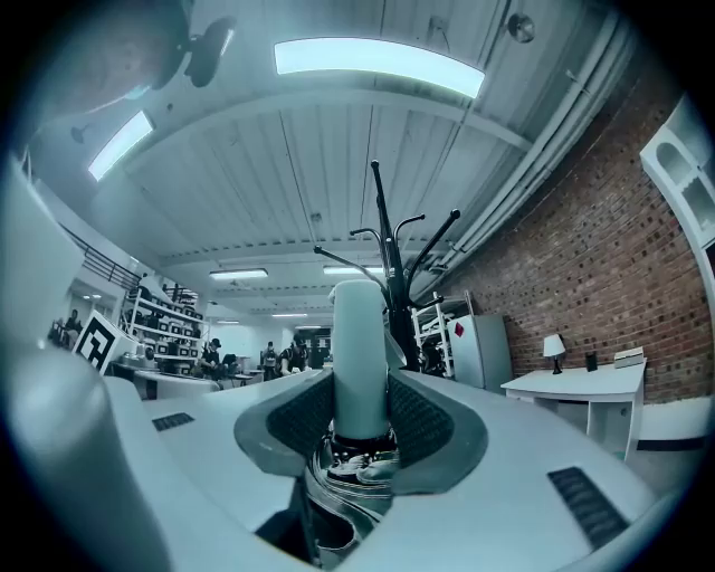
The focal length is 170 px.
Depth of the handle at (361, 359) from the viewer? 0.09 m
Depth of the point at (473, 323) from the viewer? 1.71 m
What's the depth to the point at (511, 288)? 1.70 m
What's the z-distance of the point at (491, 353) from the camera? 1.60 m
